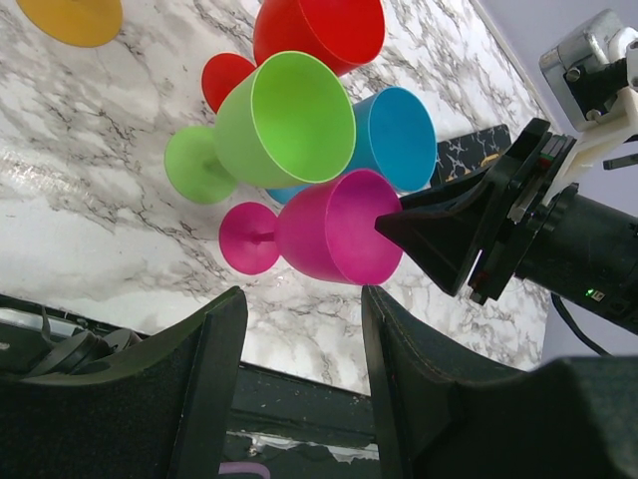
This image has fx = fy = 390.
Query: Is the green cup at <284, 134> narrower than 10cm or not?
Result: Yes
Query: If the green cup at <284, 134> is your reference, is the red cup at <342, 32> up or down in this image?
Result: Up
